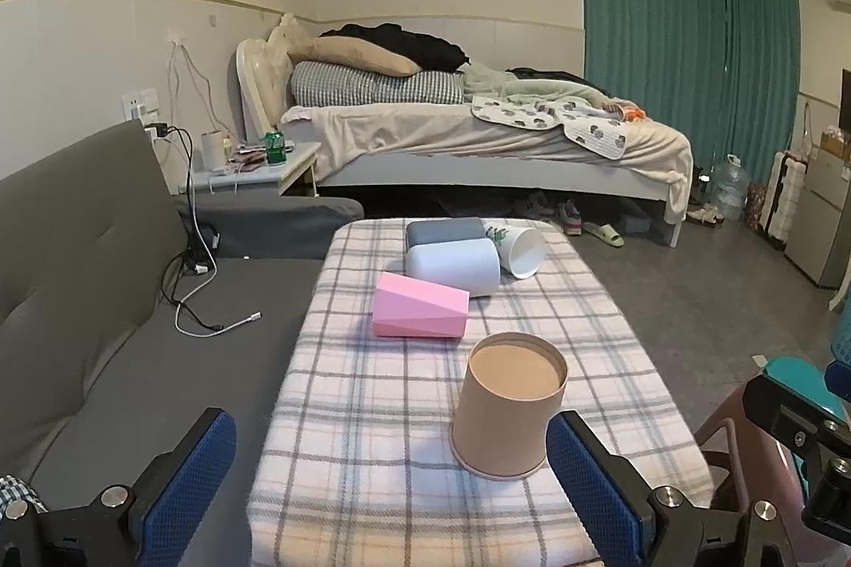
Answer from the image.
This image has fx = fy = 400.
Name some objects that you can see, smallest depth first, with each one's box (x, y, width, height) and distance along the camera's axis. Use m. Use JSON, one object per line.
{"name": "brown cardboard cylinder", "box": [450, 333, 118, 147], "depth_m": 0.262}
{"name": "pink box", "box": [372, 272, 97, 65], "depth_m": 0.408}
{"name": "white cup", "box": [405, 239, 96, 58], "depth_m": 0.456}
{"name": "white cup", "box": [485, 225, 62, 54], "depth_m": 0.523}
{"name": "white cylindrical container", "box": [200, 131, 28, 41], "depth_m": 1.270}
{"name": "checkered pillow", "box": [290, 61, 175, 46], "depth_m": 1.684}

